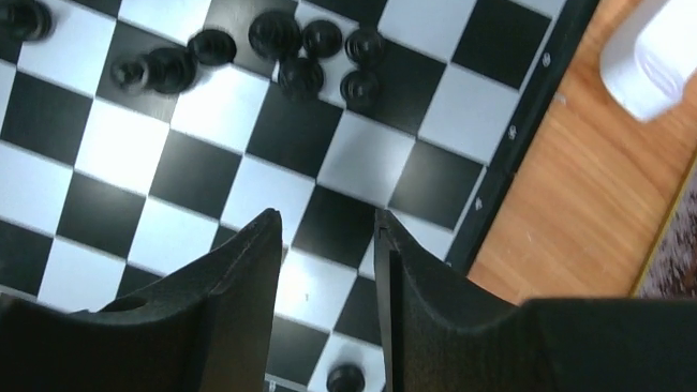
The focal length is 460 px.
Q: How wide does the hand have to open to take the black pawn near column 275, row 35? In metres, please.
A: 0.020 metres.
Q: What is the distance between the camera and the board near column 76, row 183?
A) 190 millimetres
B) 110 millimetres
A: A
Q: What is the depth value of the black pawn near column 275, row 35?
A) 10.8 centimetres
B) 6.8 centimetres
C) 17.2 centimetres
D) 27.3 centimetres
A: C
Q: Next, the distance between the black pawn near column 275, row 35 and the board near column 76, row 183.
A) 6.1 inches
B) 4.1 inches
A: B
